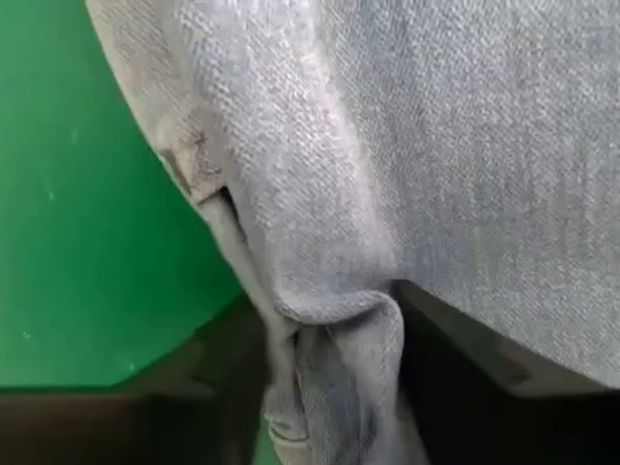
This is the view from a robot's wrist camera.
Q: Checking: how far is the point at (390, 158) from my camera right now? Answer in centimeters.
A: 9.8 centimeters
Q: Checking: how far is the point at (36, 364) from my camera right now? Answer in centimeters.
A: 10.5 centimeters
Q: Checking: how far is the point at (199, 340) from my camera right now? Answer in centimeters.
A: 7.0 centimeters
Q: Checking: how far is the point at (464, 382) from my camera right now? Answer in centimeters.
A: 6.7 centimeters
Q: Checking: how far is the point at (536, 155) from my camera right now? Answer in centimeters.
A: 9.9 centimeters
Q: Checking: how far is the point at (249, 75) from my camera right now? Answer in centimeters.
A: 8.1 centimeters
